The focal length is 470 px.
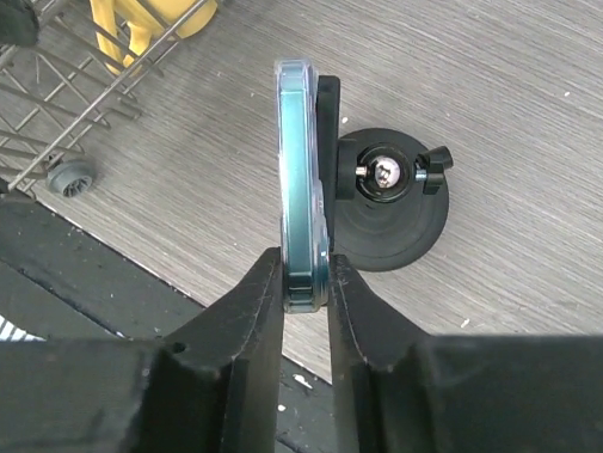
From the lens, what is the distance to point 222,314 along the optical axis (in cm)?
9.3

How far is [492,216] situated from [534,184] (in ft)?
0.132

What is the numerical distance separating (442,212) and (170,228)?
0.733ft

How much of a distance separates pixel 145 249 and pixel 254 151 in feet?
0.411

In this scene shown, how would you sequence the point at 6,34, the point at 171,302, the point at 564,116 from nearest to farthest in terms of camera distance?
the point at 6,34 → the point at 564,116 → the point at 171,302

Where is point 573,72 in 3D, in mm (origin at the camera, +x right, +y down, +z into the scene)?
(211, -119, 350)

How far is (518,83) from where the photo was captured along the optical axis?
35.6cm

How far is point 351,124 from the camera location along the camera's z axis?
375 millimetres

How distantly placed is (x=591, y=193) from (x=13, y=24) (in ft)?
1.226

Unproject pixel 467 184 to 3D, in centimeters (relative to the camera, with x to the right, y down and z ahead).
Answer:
(13.0, -3.3, 36.1)

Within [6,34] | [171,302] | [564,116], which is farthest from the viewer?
[171,302]

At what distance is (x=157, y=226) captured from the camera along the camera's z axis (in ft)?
1.310

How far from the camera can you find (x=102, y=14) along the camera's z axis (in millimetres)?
279

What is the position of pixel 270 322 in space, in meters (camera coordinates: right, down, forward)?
(-0.006, 0.020, 0.097)

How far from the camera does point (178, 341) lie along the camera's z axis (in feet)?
0.260

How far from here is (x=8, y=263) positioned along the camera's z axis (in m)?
0.418

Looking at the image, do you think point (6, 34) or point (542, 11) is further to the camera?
point (542, 11)

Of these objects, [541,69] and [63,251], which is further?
[63,251]

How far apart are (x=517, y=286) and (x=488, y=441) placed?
36.2 cm

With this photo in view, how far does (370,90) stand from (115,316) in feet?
0.938

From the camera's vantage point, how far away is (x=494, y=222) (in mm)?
358

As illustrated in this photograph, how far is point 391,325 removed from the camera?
0.283 ft

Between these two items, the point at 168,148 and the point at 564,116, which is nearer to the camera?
the point at 564,116
